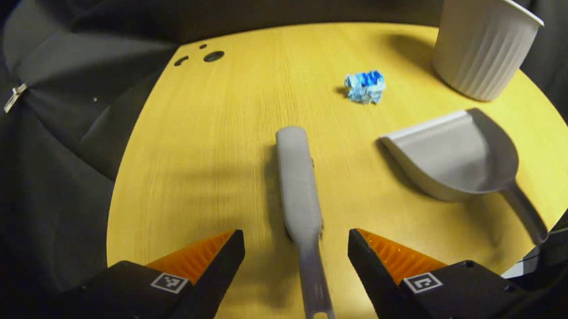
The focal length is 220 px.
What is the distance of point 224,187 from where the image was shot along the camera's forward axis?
26.8cm

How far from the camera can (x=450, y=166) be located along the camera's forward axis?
24.1 centimetres

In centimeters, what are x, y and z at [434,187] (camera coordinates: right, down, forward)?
(17.3, 4.2, 20.6)

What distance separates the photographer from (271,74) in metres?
0.380

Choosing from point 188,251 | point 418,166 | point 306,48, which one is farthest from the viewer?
point 306,48

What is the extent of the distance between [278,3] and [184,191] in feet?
1.695

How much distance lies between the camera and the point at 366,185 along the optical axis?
25.1cm

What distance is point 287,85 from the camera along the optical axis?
35.8 cm

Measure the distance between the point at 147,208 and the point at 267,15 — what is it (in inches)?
21.75

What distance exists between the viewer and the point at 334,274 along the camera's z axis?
19.9cm

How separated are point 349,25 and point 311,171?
1.740 ft

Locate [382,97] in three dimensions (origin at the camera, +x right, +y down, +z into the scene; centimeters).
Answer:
(16.7, -11.7, 32.5)

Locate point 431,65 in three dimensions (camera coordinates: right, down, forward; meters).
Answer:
(0.336, -0.233, 0.363)

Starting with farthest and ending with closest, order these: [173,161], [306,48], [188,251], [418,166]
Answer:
[306,48] > [173,161] > [418,166] > [188,251]

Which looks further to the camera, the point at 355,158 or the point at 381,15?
the point at 381,15

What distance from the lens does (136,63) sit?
0.469m

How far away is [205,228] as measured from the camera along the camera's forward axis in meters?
0.240

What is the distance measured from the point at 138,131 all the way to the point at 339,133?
0.358 meters

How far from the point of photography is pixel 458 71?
0.908 ft

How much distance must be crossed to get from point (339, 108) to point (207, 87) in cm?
25.4

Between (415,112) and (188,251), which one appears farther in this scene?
(415,112)

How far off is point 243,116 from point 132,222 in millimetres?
258

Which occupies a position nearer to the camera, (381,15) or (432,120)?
(432,120)
